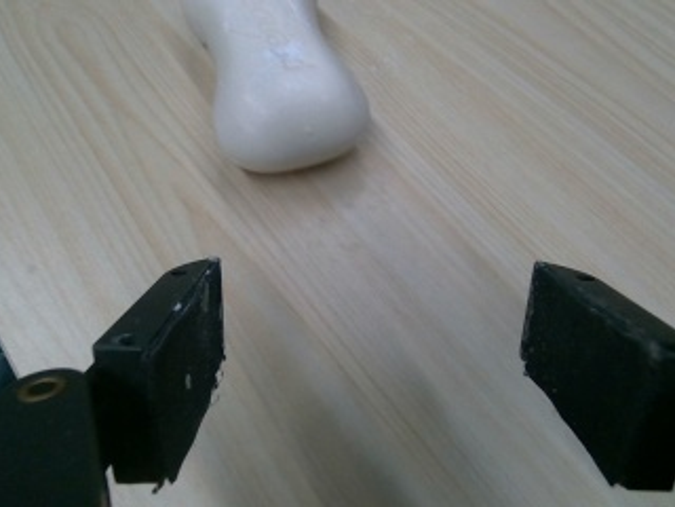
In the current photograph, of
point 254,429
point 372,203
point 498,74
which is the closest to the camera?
point 254,429

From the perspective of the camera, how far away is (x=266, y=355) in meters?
0.138

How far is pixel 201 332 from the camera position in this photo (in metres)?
0.082

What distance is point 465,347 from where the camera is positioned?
0.473ft

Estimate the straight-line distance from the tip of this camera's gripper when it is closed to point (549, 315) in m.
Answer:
0.042

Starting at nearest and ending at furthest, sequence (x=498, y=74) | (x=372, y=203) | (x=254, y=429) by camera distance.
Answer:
1. (x=254, y=429)
2. (x=372, y=203)
3. (x=498, y=74)

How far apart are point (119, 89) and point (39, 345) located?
3.85 inches

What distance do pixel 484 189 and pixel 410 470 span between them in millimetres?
98

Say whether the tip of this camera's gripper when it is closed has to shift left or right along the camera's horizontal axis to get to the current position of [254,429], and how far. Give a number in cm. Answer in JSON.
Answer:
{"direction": "left", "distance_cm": 3.0}

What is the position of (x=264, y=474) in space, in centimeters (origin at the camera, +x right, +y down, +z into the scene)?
(-2.0, 6.1, 12.6)

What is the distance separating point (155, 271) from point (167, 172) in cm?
3.7

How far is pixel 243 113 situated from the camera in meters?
0.139

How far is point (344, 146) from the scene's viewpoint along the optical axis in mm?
150

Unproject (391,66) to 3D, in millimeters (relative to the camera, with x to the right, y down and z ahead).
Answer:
(22, -76, 187)

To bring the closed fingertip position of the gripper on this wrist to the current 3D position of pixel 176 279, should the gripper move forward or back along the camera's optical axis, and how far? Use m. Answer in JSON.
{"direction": "back", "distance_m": 0.029}

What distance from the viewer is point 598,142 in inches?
7.11

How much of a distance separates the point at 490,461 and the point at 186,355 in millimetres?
98

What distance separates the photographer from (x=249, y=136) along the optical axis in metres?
0.139

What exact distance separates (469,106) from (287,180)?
0.079m

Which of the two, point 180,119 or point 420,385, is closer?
point 420,385

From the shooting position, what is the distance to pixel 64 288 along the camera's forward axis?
142 mm

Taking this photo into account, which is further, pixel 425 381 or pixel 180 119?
pixel 180 119

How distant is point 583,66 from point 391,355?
0.494 feet

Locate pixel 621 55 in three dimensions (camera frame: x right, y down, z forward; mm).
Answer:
(123, -85, 199)

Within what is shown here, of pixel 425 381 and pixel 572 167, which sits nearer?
pixel 425 381

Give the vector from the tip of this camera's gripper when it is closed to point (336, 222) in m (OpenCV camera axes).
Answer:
(-0.007, -0.017, 0.045)

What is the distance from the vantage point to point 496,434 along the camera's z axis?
0.135 meters
